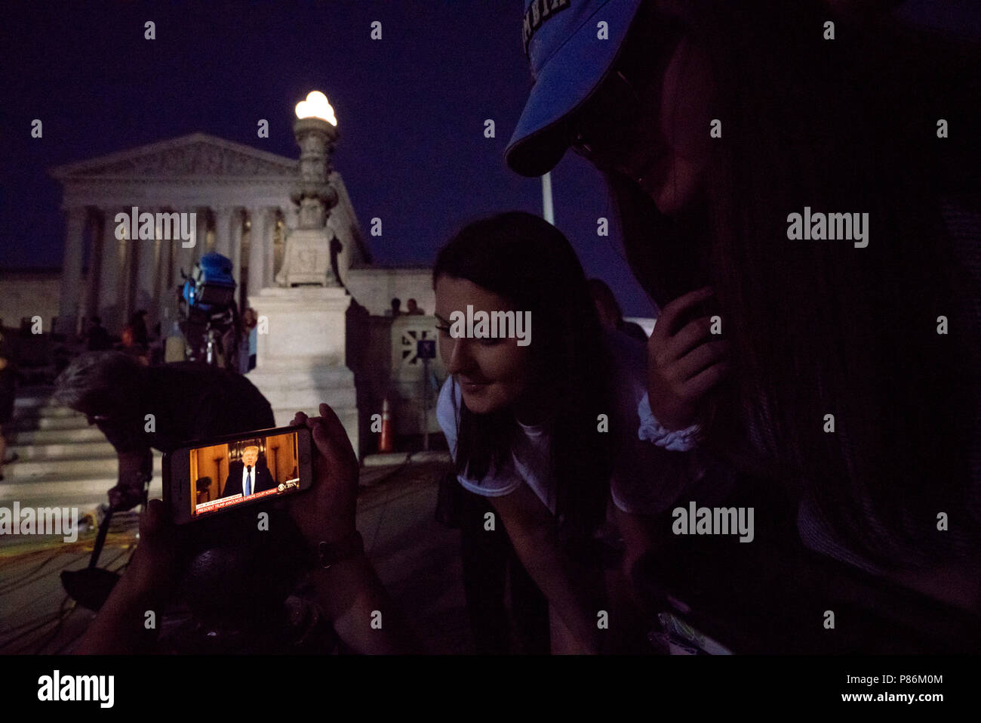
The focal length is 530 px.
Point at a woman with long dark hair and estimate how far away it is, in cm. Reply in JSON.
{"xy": [542, 409], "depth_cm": 105.2}
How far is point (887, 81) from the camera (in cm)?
58.4
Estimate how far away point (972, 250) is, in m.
0.574
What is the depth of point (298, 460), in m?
0.872
